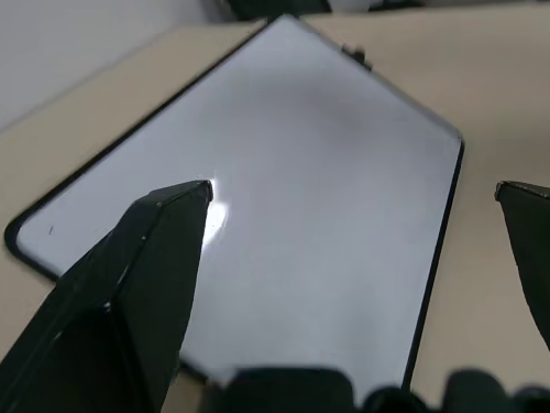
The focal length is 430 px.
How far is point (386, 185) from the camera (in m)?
0.31
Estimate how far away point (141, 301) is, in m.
0.07
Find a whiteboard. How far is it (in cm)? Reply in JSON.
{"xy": [331, 170], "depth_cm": 29.3}
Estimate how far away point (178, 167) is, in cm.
24.2
